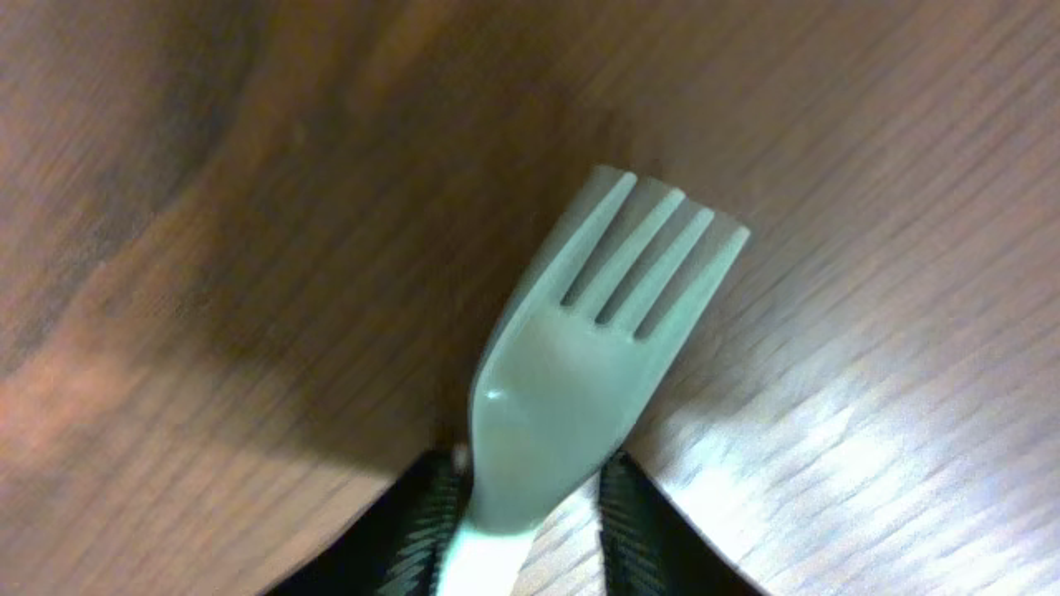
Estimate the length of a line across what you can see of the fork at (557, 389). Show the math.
Physical size ≈ 2.8 cm
Opposite edges: (487, 346), (628, 433)
Size in the image = √((628 − 487)² + (433 − 346)²) = 166 px
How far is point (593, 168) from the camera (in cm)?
7.9
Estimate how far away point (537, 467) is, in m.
0.090
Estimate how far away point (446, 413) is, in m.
0.095
